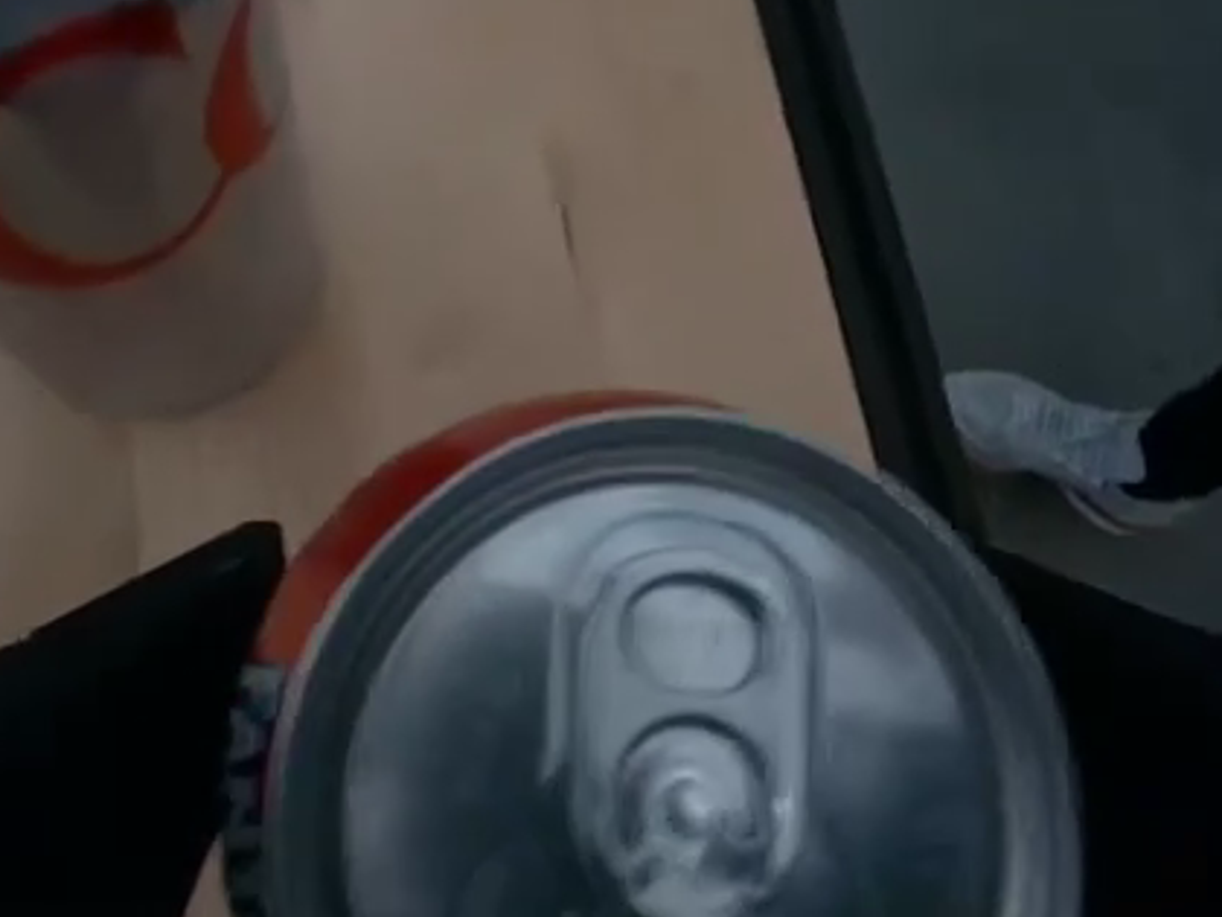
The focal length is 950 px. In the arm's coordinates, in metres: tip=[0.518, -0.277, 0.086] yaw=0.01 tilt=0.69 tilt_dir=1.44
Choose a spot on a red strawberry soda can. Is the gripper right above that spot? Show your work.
Red strawberry soda can: at (656, 665)
Where the gripper would land: (602, 574)
Gap right in the picture ~ -0.004 m
Gap up in the picture ~ -0.013 m
Picture right, in the arm's axes = (cos(yaw), sin(yaw)) = (cos(0.01), sin(0.01)) = (1.000, 0.010)
Picture up, in the arm's axes = (-sin(yaw), cos(yaw)) = (-0.010, 1.000)
Move = gap right * picture right + gap up * picture up = -0.004 * (1.000, 0.010) + (-0.013) * (-0.010, 1.000) = (-0.004, -0.013) m
New position = tip + move = (0.518, -0.277) + (-0.004, -0.013) = (0.514, -0.290) m
Distance to move = sqrt((-0.004)**2 + (-0.013)**2) = 0.014 m
Lined up (within 0.02 m)? 0.014 < 0.02, so yes
